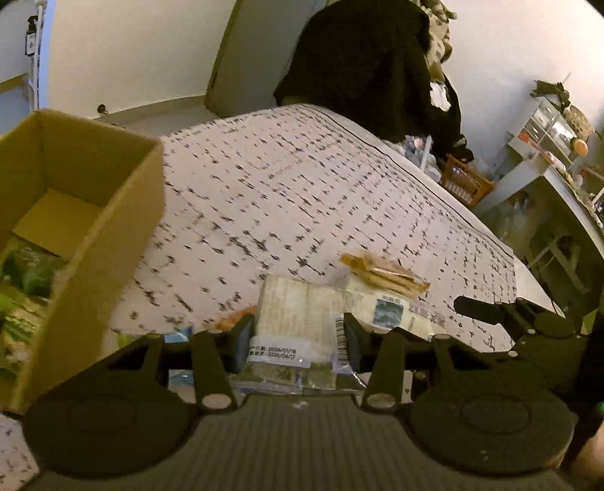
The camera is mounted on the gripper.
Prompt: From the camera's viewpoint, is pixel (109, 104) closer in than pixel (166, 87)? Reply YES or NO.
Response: YES

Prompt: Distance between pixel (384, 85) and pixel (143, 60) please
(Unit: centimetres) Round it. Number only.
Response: 109

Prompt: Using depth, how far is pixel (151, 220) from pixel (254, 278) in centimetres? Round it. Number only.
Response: 10

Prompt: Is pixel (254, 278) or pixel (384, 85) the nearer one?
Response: pixel (254, 278)

